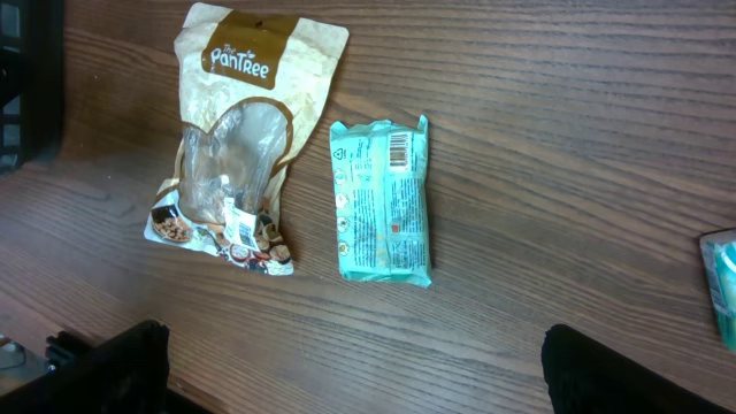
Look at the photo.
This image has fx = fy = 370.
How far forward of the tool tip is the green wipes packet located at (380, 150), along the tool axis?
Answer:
0.197 metres from the fingertips.
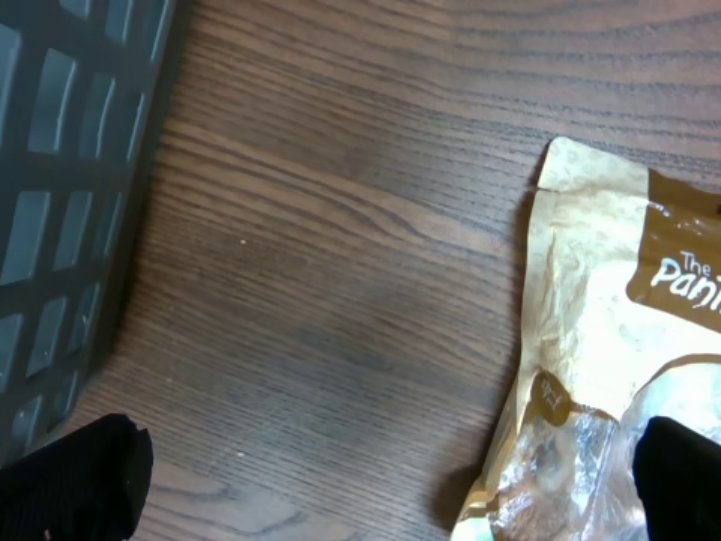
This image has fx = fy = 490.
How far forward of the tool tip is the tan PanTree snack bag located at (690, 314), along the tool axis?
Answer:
0.097 metres from the fingertips.
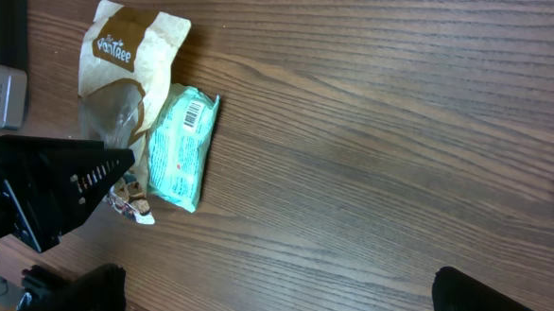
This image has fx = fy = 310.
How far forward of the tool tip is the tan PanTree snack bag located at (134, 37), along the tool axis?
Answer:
0.251 metres from the fingertips.
